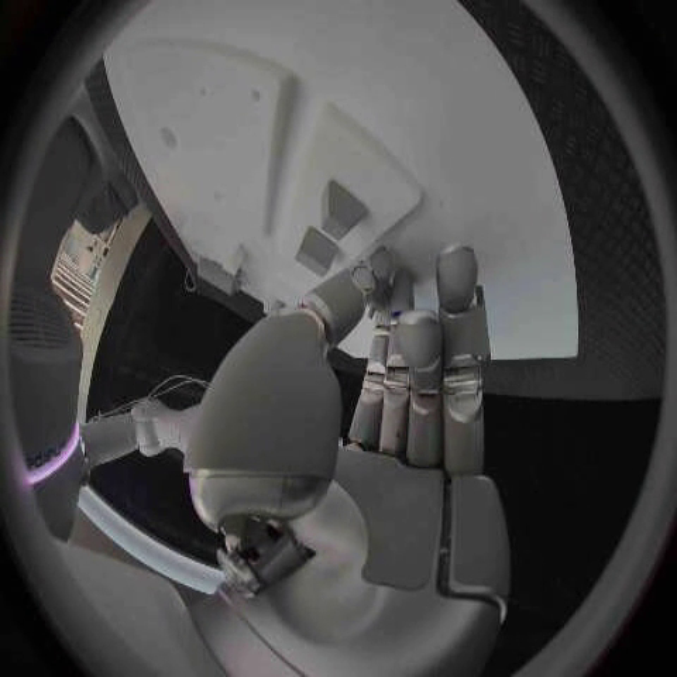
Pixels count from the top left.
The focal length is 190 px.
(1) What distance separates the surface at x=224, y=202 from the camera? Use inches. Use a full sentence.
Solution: Seen from the camera, the surface at x=224, y=202 lies at a depth of 4.6 inches.
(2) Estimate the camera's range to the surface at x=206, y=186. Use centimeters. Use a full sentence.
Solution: Seen from the camera, the surface at x=206, y=186 lies at a depth of 10.6 centimeters.
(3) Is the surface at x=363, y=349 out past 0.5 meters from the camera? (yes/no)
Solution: no
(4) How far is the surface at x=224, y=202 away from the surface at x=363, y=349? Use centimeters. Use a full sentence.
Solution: The direct distance between the surface at x=224, y=202 and the surface at x=363, y=349 works out to 26.0 centimeters.
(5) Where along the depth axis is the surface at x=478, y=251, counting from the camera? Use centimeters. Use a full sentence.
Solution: The camera sees the surface at x=478, y=251 at a depth of 8.3 centimeters.
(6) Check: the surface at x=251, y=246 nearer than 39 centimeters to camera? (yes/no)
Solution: yes
